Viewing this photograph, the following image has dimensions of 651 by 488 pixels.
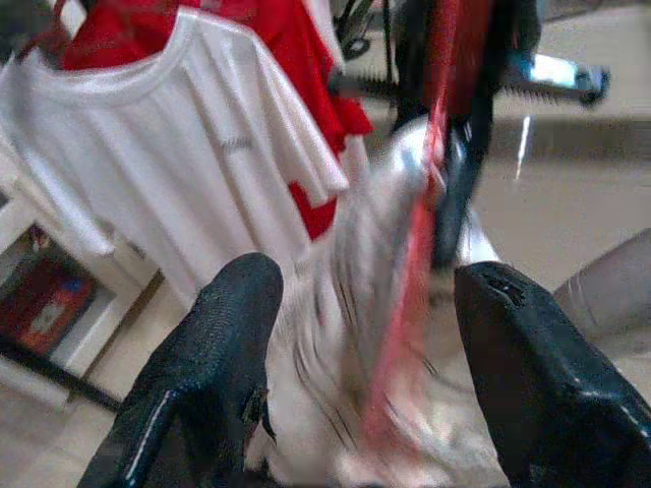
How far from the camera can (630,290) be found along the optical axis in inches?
14.63

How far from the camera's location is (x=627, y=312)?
378 mm

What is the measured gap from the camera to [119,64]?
52.5cm

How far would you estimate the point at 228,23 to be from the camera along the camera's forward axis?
0.520 meters

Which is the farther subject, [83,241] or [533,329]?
[83,241]

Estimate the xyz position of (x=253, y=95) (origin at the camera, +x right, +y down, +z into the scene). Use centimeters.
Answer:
(-10.6, -21.6, 58.5)

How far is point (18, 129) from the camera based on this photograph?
1.707ft

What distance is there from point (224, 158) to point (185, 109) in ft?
0.300

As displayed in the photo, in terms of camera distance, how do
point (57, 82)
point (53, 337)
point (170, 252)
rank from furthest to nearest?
point (53, 337) > point (170, 252) > point (57, 82)

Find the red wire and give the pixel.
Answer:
[417, 264]

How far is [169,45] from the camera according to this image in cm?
51.2

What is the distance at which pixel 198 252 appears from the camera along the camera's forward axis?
2.378 feet

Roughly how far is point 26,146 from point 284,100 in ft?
1.129

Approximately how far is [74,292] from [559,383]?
131.3 centimetres

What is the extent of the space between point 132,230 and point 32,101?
0.224 m

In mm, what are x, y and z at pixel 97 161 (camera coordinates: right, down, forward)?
(-321, -120, 570)

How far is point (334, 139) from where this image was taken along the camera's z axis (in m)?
0.745

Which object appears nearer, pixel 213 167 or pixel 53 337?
pixel 213 167
